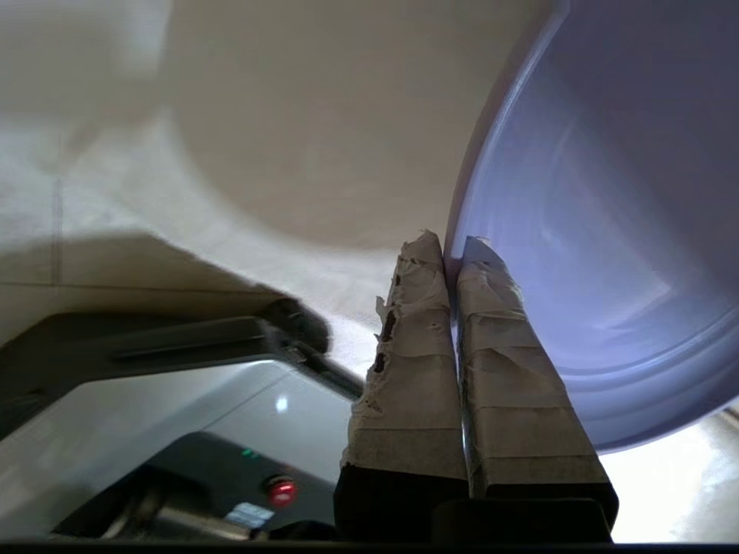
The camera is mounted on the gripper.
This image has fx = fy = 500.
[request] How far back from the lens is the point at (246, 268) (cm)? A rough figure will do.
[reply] 65
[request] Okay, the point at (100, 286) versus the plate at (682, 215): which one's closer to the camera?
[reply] plate at (682, 215)
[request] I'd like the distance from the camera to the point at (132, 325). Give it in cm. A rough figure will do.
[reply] 57
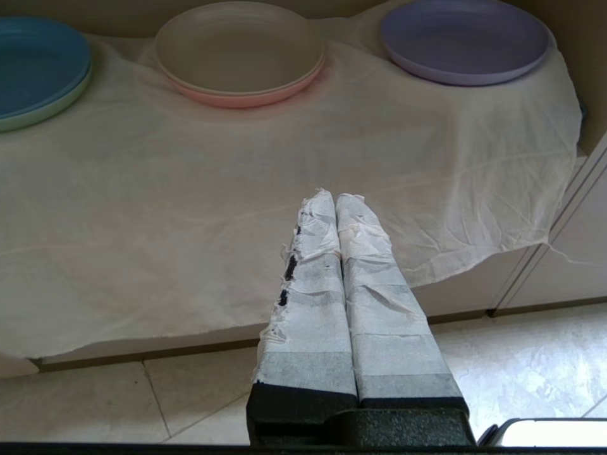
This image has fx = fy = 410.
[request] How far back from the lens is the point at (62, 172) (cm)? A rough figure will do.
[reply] 41
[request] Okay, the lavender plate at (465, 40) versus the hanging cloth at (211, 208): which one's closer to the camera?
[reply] hanging cloth
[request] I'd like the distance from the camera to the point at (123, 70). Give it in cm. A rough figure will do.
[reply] 48
